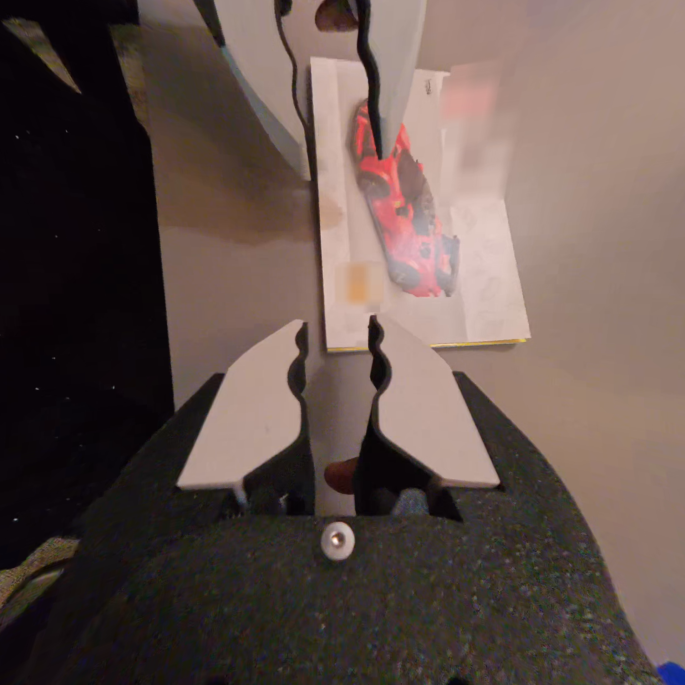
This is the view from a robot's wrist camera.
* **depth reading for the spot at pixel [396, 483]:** 71 mm.
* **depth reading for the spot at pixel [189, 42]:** 181 mm.
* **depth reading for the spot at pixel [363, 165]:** 187 mm.
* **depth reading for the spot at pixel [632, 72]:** 243 mm.
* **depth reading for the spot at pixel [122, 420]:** 188 mm.
